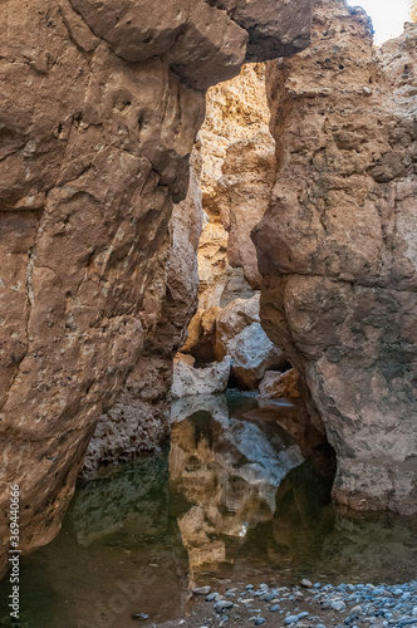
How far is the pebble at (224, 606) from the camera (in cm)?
369.3
